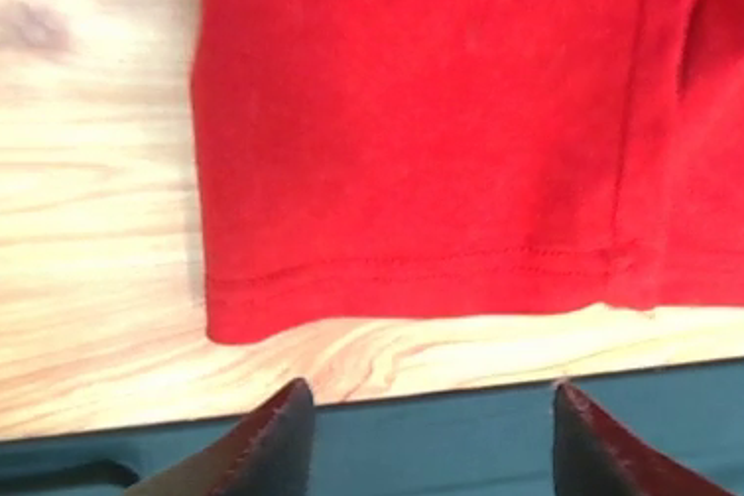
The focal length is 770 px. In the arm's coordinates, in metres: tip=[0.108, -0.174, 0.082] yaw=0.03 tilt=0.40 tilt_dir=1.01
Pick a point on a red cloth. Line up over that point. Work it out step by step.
Red cloth: pixel (526, 67)
Spot straight below the gripper: (374, 246)
Gap right in the image ≈ 0.040 m
Gap up in the image ≈ 0.046 m
Image right, in the arm's axes = (cos(yaw), sin(yaw)) = (cos(0.03), sin(0.03)) = (1.000, 0.030)
Image up, in the arm's axes = (-sin(yaw), cos(yaw)) = (-0.030, 1.000)
Move = gap right * image right + gap up * image up = 0.040 * (1.000, 0.030) + 0.046 * (-0.030, 1.000) = (0.039, 0.047) m
Target = tip + move = (0.108, -0.174) + (0.039, 0.047) = (0.147, -0.127) m
Length of the move = sqrt(0.039^2 + 0.047^2) = 0.061 m
Lined up to begin with (within 0.02 m)? 0.061 >= 0.02, so no
